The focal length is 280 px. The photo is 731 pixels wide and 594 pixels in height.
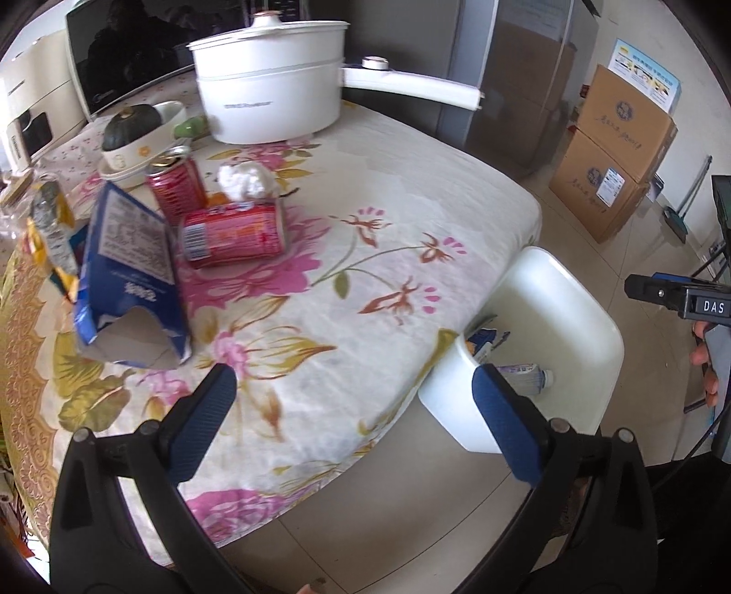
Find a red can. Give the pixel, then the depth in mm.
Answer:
(233, 235), 196 mm

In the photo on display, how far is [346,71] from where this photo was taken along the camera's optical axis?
30.6 centimetres

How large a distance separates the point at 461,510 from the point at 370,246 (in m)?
0.474

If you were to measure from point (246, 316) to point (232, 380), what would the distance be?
11.2 cm

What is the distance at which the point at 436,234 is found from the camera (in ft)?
0.854

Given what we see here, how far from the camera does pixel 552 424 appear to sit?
61mm

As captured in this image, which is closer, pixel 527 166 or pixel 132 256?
pixel 132 256

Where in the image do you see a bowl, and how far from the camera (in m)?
[137, 141], 0.252 m

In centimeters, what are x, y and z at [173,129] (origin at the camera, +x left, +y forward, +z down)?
(25.0, 28.6, -22.1)

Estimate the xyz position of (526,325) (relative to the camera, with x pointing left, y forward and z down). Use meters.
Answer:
(-0.291, 0.405, 0.064)

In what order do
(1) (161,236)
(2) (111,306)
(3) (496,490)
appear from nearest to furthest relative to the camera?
1. (2) (111,306)
2. (1) (161,236)
3. (3) (496,490)

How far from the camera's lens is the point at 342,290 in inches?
8.70

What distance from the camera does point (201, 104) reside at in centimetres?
41.8

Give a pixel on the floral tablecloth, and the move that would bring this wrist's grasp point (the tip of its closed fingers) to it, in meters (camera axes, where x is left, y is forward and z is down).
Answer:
[388,220], offset (-0.035, 0.138, -0.101)

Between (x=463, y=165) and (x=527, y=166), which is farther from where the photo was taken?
(x=527, y=166)

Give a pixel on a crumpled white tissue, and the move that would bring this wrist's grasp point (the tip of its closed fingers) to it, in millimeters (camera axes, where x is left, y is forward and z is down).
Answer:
(247, 181), offset (85, 75, -121)

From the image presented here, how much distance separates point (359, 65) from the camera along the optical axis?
0.312 meters

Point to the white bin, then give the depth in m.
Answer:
(561,320), 0.340 m

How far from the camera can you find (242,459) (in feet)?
0.481

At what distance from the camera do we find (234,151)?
1.136 feet

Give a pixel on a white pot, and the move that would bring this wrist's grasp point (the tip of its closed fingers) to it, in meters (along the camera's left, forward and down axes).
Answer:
[273,92], offset (0.097, 0.143, -0.274)

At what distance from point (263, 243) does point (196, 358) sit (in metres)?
0.104

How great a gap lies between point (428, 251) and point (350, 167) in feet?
0.505
